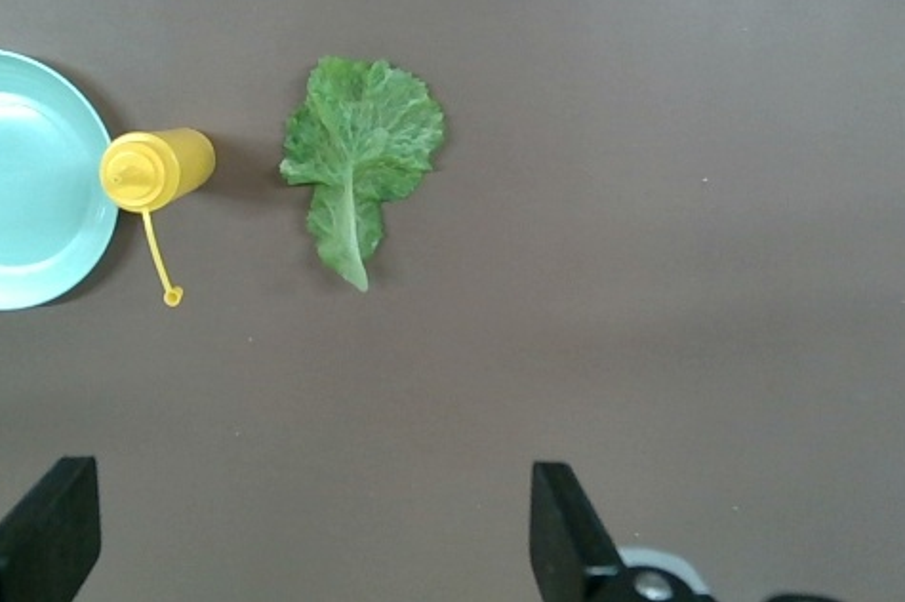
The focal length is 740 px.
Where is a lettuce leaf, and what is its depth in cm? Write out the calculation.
Location: (361, 155)
Edge pixels: (311, 233), (398, 68)
Apparent span = √((398 - 311)² + (233 - 68)²) = 187 px
Actual span ≈ 14.2 cm
Distance = focal length · actual span / apparent span = 740 · 14.2 / 187 = 56.2 cm
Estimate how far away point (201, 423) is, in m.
0.609
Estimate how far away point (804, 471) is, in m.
0.612
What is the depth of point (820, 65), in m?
0.562
